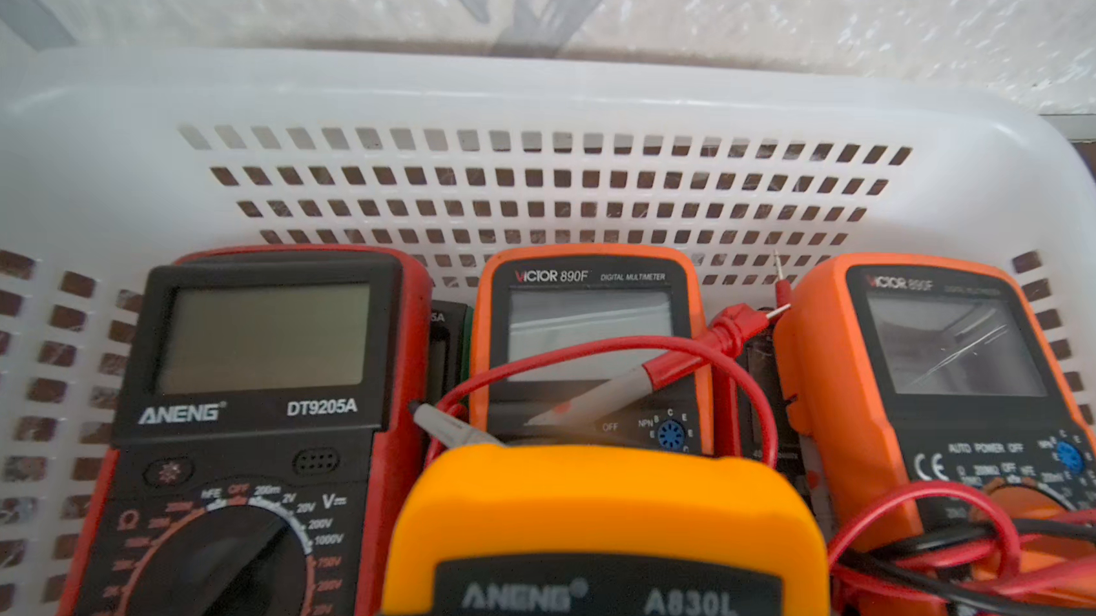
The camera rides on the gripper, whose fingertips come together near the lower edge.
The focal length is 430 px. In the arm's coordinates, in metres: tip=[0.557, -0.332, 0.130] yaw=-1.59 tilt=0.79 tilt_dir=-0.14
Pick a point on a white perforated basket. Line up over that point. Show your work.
White perforated basket: at (152, 155)
Where the gripper would land: (603, 594)
Offset right in the image ≈ -0.138 m
Offset up in the image ≈ 0.114 m
Image right, in the arm's axes = (cos(yaw), sin(yaw)) = (cos(-1.59), sin(-1.59)) = (-0.019, -1.000)
Image up, in the arm's axes = (-sin(yaw), cos(yaw)) = (1.000, -0.019)
Move = offset right × image right + offset up × image up = -0.138 × (-0.019, -1.000) + 0.114 × (1.000, -0.019) = (0.117, 0.136) m
Goal = tip + move = (0.557, -0.332) + (0.117, 0.136) = (0.674, -0.196) m
Length of the move = √(0.117² + 0.136²) = 0.179 m
Lined up before the move (within 0.02 m)? 0.179 ≥ 0.02, so no
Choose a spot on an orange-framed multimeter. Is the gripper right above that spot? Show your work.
Orange-framed multimeter: at (927, 390)
Where the gripper would land: (603, 594)
Offset right in the image ≈ 0.096 m
Offset up in the image ≈ 0.047 m
Image right, in the arm's axes = (cos(yaw), sin(yaw)) = (cos(-1.59), sin(-1.59)) = (-0.019, -1.000)
Image up, in the arm's axes = (-sin(yaw), cos(yaw)) = (1.000, -0.019)
Move = offset right × image right + offset up × image up = 0.096 × (-0.019, -1.000) + 0.047 × (1.000, -0.019) = (0.045, -0.097) m
Goal = tip + move = (0.557, -0.332) + (0.045, -0.097) = (0.602, -0.429) m
Length of the move = √(0.045² + (-0.097)²) = 0.107 m
Lined up (within 0.02 m)? 0.107 ≥ 0.02, so no
